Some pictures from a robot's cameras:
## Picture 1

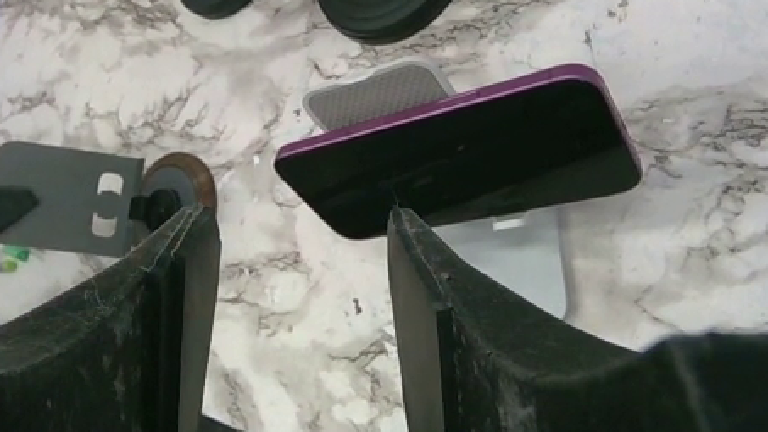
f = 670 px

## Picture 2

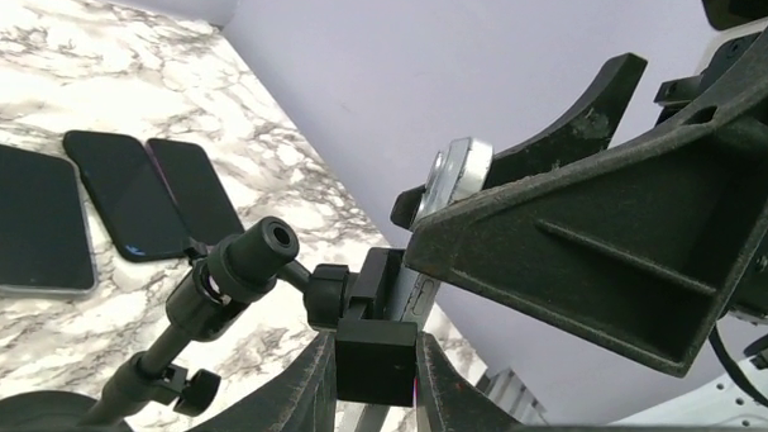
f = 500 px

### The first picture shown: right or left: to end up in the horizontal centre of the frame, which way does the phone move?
Left.

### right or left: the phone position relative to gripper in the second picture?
Left.

